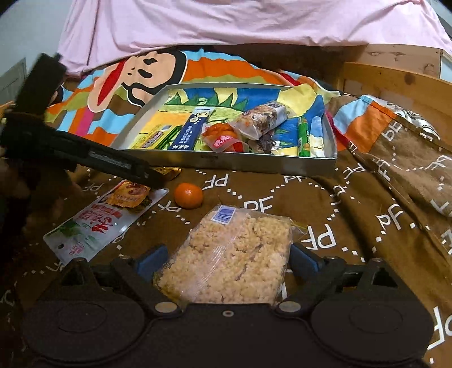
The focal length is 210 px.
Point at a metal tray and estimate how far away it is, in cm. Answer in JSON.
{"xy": [226, 162], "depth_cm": 27.9}
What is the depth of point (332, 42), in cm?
41.5
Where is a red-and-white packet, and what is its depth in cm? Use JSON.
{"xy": [104, 223], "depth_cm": 19.7}
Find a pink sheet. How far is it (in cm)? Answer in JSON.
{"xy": [226, 25], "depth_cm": 47.7}
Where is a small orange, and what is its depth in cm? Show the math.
Position in the image: (188, 195)
Opposite edges: (173, 194), (203, 197)
Size in the image = √((203 − 173)² + (197 − 194)²) = 30 px
True size ≈ 3.4 cm
Distance from the camera = focal length × true size ÷ size in the image = 210 × 3.4 ÷ 30 = 23.8 cm
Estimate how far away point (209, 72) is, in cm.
47.2
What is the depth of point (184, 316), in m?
0.053
